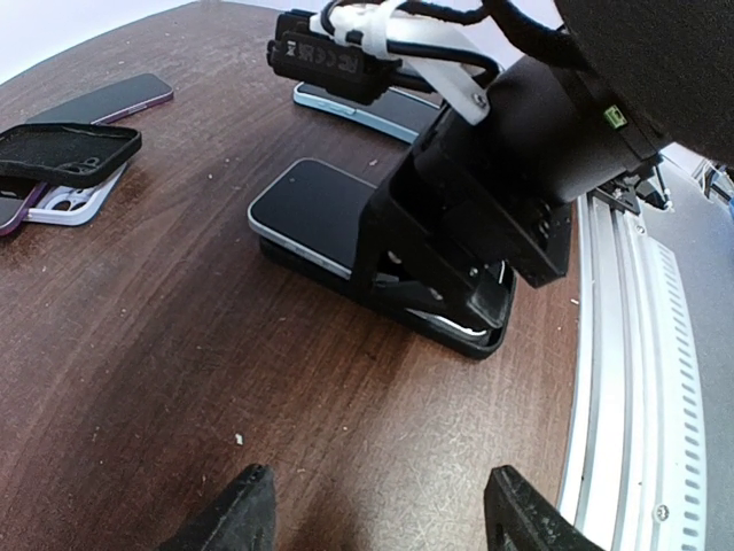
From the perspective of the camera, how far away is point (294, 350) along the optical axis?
0.18 m

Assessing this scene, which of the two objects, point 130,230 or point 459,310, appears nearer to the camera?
point 459,310

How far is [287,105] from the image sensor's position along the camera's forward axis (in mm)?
327

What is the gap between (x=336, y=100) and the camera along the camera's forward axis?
0.32 meters

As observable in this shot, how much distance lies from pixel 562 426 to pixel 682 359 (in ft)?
0.49

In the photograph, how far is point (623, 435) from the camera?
18.9cm

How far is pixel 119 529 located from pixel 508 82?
0.752 ft

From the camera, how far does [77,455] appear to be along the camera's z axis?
12.5cm

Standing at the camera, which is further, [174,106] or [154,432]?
[174,106]

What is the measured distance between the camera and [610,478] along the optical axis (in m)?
0.17

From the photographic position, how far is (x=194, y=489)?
0.438 feet

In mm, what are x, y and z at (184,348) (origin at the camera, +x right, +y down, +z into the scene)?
(-94, 30, 171)

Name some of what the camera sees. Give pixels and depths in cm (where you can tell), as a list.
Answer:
- black phone case [486,340]
- metal table rail [642,379]: 21.7 cm

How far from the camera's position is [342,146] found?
299mm

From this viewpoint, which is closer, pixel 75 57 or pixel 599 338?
pixel 599 338

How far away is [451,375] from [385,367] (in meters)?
0.04

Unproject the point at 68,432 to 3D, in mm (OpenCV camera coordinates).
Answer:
(-142, 67, 130)
